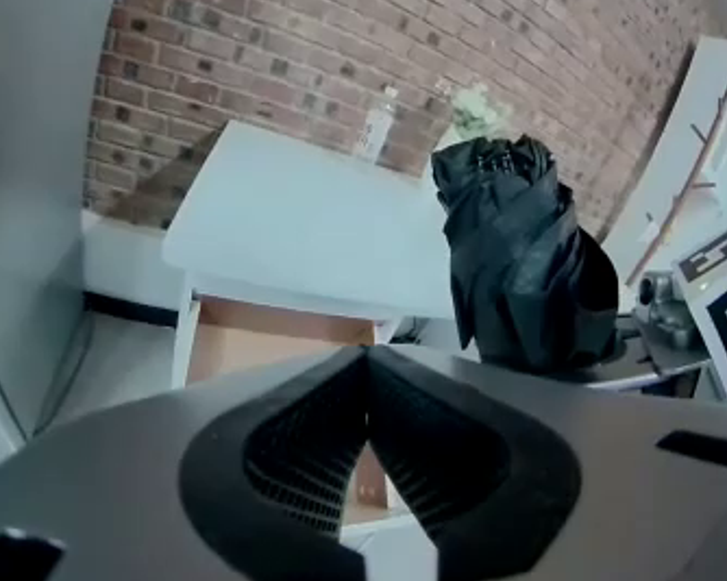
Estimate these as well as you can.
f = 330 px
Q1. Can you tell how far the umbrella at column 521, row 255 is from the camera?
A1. About 16.1 cm

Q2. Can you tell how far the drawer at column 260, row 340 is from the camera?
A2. About 55.7 cm

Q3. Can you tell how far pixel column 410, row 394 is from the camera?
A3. About 9.6 cm

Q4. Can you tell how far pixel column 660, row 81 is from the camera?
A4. About 100.8 cm

